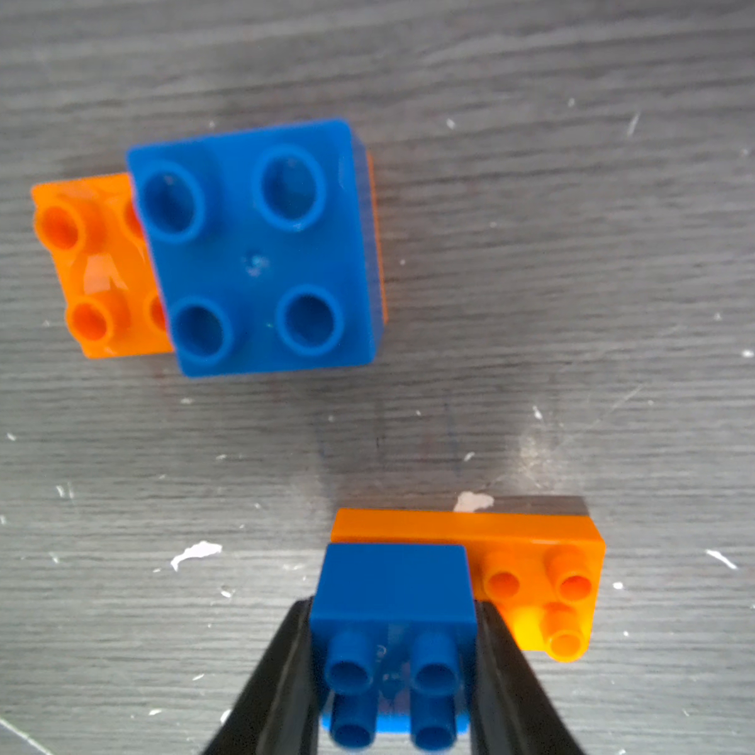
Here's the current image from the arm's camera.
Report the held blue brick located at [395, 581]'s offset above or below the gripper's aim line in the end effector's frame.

up: 14 mm

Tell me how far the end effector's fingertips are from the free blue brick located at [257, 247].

80 mm

